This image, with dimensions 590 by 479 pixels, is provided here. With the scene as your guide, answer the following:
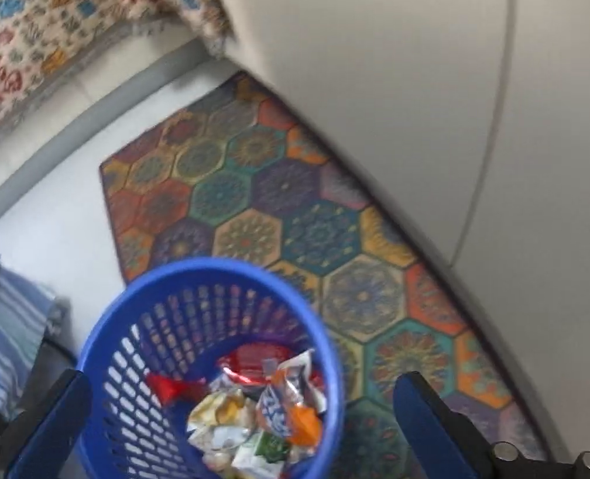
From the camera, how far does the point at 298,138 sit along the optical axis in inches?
28.26

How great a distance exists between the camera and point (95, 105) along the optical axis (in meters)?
0.845

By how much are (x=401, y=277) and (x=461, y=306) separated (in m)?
0.103

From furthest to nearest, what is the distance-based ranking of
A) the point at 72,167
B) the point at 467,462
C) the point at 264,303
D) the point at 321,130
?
the point at 72,167
the point at 321,130
the point at 264,303
the point at 467,462

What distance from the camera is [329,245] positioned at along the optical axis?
587 millimetres

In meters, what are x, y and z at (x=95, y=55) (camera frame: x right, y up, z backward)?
(-0.478, 0.481, -0.726)

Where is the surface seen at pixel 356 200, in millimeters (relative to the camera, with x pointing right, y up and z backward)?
(107, 68, -618)

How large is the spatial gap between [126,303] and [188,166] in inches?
19.05

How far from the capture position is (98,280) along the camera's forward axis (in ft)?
2.166

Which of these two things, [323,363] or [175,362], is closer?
[323,363]

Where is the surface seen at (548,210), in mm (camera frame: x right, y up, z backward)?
(178, 24, -207)

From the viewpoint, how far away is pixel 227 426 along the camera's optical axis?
0.400 metres

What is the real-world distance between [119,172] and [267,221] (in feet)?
1.425

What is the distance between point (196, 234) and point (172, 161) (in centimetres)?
22.4

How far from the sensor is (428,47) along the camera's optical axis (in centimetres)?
22.7

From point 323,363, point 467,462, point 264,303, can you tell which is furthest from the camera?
point 264,303

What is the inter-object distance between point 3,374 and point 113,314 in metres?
0.204

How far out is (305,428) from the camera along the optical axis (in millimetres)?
369

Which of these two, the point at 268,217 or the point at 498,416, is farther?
the point at 268,217

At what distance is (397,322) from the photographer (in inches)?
19.75

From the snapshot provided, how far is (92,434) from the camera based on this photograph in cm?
26.6

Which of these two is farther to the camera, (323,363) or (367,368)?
(367,368)

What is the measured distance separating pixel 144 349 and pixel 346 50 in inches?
15.30
